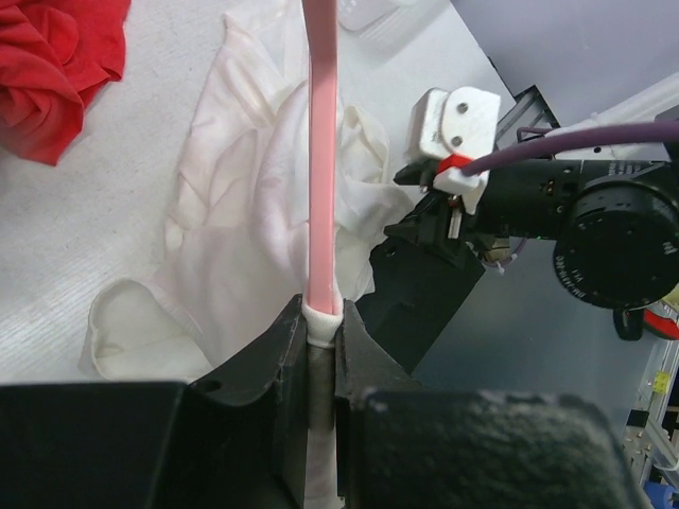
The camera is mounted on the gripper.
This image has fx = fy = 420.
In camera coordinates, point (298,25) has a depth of 47.7 centimetres.
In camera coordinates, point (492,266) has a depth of 58.2 centimetres.
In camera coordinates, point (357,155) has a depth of 47.6 centimetres.
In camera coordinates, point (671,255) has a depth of 19.6 centimetres.
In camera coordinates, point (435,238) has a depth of 29.4 centimetres.
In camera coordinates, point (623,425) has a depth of 66.4 centimetres.
